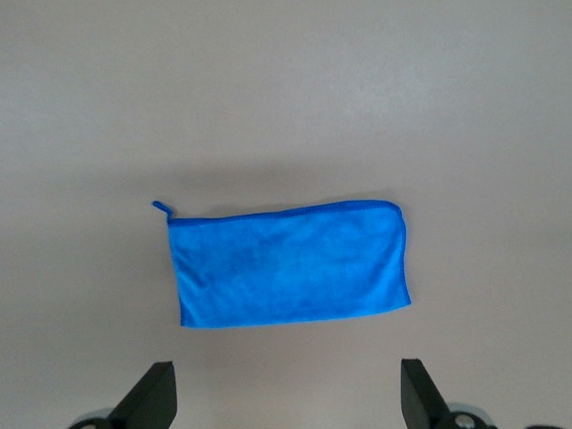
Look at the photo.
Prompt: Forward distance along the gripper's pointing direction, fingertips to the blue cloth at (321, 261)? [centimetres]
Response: Around 32.0 centimetres to go.

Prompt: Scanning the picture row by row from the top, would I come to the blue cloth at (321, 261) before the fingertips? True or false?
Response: True.

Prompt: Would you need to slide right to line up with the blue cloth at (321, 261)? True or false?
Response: true

